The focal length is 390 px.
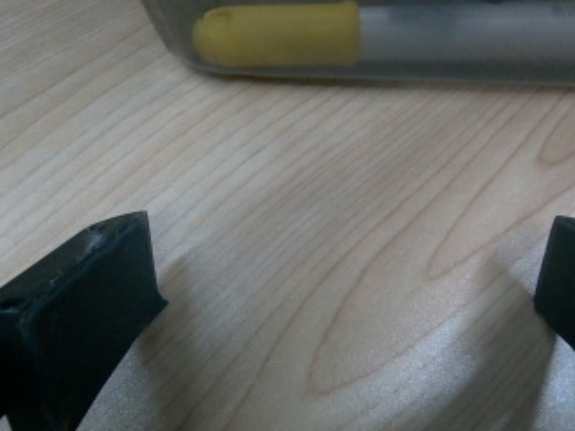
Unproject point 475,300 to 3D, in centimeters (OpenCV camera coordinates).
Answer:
(4.7, 2.1, 9.5)

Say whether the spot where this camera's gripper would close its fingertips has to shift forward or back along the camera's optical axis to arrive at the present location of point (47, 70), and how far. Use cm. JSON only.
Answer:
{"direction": "forward", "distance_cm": 1.9}

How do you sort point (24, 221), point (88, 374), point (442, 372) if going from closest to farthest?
1. point (88, 374)
2. point (442, 372)
3. point (24, 221)

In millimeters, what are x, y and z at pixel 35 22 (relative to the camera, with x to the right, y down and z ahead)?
(-89, -68, 142)

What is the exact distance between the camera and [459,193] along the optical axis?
108 mm

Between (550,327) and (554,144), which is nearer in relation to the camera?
(550,327)

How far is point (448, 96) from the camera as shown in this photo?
4.83 inches

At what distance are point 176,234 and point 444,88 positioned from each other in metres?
0.095

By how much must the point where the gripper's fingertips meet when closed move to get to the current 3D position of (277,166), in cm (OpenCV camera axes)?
(-1.9, -2.2, 0.1)

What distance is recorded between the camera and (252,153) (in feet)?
0.379

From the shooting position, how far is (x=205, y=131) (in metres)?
0.119

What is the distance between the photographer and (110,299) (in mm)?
71

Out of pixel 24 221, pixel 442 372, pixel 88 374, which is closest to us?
pixel 88 374

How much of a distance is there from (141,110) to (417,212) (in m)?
0.089

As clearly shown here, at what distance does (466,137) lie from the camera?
11.6 cm

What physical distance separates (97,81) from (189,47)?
0.034 metres

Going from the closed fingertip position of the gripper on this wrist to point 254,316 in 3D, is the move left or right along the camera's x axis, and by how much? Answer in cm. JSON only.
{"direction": "left", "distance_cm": 2.4}

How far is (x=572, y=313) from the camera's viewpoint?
0.074m

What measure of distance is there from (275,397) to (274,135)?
72 mm

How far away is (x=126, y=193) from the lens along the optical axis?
0.366 feet

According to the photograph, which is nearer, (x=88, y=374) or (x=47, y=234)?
(x=88, y=374)

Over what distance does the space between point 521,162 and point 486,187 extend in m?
0.015

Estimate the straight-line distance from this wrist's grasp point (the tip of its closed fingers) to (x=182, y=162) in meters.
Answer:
0.052

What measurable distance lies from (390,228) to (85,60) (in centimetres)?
11.4

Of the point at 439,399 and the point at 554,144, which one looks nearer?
the point at 439,399

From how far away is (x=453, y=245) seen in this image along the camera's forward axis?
0.333 feet

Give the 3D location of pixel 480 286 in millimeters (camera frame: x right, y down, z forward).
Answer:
(49, 18, 96)
